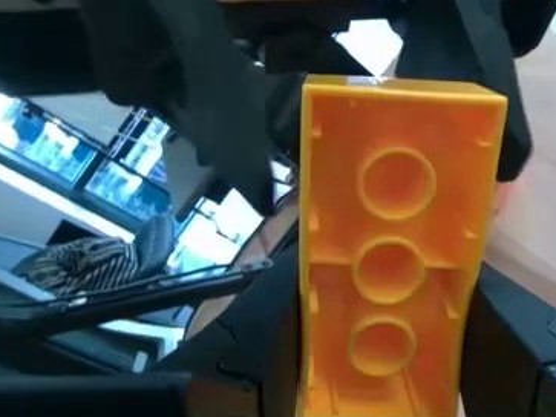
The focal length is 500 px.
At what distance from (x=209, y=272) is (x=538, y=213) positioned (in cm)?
36.1

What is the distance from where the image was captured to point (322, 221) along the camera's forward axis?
0.274 ft

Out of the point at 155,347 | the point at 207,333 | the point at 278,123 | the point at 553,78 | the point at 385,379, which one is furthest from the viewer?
the point at 155,347

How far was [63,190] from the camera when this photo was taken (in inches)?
130.33

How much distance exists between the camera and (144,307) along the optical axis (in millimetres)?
557

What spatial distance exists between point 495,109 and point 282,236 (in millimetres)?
571

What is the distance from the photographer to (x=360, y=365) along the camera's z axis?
89 millimetres

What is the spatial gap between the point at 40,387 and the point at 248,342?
0.113 ft

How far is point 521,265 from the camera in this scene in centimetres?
35.0

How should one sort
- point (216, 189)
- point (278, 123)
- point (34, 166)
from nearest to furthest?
point (278, 123)
point (216, 189)
point (34, 166)

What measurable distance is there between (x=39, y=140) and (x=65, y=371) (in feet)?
9.86

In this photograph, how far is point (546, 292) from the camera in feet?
1.06

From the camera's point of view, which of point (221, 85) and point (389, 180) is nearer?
point (389, 180)

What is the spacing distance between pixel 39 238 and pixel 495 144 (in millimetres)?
3517

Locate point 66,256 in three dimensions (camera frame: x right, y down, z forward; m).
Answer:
(-0.799, 0.182, 1.980)

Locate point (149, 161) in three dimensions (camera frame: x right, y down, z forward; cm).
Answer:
(-82.0, -30.4, 329.4)

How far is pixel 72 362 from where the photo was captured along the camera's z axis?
558 millimetres

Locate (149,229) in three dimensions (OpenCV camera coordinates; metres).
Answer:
(-0.529, 0.085, 2.135)

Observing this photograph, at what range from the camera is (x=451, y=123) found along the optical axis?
7.5 cm

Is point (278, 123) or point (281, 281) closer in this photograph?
point (281, 281)

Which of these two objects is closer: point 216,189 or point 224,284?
point 224,284

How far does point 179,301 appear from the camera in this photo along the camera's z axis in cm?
56.4
